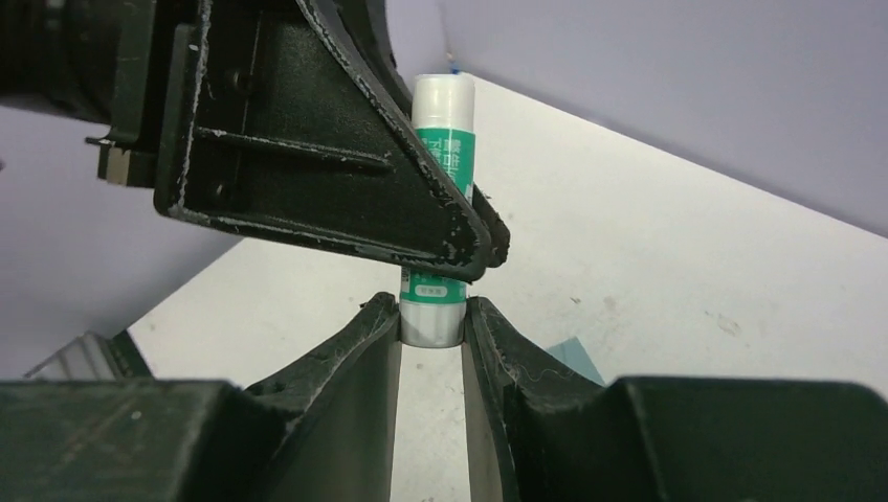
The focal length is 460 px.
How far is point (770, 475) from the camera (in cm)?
2.9
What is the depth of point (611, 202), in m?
0.614
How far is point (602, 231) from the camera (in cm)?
58.8
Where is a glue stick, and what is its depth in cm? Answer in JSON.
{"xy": [433, 295], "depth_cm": 12.0}
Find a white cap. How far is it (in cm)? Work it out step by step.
Location: (445, 91)
Endpoints: (412, 99), (473, 103)
Size in the image = √((473 − 412)² + (103 − 99)²) = 61 px
True size ≈ 1.7 cm
Distance from the camera = focal length × true size / size in the image = 460 × 1.7 / 61 = 12.8 cm
